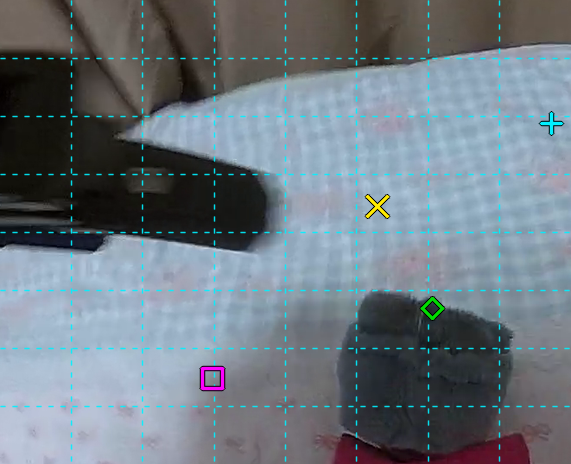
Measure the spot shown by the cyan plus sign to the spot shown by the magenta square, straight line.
365 millimeters

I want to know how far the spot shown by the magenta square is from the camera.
361 millimeters

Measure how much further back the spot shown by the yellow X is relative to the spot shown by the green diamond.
186 millimeters

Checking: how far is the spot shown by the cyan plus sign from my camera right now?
440 millimeters

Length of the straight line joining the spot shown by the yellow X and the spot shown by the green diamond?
195 millimeters

